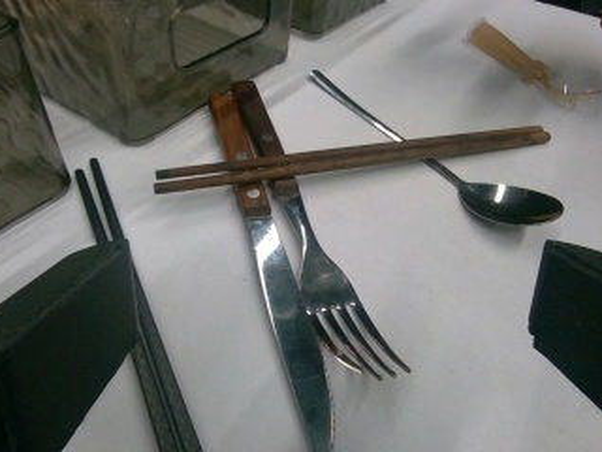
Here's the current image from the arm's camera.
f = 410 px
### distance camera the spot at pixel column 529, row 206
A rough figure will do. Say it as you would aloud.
twenty centimetres

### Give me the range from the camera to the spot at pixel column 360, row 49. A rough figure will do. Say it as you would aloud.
thirty-three centimetres

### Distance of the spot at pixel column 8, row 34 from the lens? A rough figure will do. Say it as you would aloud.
fourteen centimetres

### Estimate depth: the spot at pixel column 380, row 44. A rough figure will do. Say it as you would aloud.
thirty-five centimetres

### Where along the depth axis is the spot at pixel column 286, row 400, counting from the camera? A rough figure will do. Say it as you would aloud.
fourteen centimetres

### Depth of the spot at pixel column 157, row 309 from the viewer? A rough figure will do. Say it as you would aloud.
sixteen centimetres

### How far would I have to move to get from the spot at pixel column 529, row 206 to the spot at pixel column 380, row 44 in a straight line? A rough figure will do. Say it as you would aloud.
twenty-one centimetres

